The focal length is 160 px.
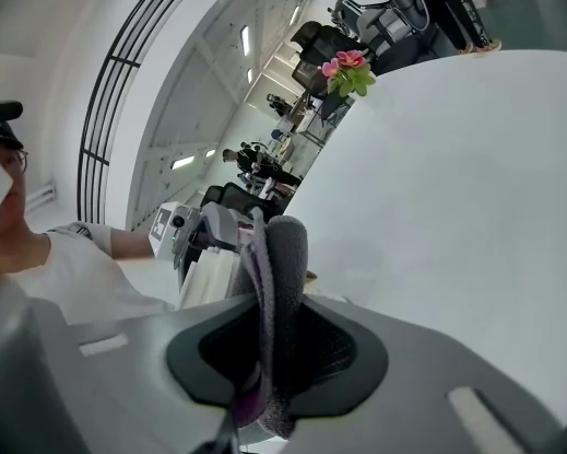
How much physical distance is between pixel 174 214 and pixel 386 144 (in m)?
0.369

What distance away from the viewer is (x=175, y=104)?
6.899ft

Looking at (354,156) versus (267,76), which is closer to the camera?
(354,156)

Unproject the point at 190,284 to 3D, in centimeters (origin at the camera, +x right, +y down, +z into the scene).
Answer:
(-6.5, 4.2, 10.6)

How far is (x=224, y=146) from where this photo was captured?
413.7 centimetres

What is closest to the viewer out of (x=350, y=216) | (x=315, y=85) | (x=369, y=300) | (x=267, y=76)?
(x=369, y=300)

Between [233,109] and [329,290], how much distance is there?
522.7 centimetres

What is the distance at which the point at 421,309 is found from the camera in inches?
4.93

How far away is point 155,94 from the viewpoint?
1.389 m

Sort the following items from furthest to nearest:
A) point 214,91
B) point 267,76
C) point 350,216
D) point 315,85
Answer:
point 267,76
point 214,91
point 315,85
point 350,216

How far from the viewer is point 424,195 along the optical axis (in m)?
0.163

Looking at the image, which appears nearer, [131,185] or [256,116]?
[131,185]

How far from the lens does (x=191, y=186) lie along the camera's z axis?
3951 millimetres

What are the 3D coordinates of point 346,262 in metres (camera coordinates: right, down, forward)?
(0.095, 0.053, 0.238)

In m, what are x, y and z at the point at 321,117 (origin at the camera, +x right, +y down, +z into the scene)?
(0.453, -1.274, 1.678)

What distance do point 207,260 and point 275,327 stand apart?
0.071 metres

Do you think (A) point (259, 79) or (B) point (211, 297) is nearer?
(B) point (211, 297)

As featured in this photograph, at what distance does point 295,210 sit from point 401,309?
378mm

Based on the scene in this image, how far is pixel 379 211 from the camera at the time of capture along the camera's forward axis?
0.219 m

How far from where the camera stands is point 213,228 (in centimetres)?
16.6

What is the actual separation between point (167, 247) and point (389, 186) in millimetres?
349

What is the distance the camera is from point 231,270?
125 millimetres

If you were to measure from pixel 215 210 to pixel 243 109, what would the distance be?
497.4cm
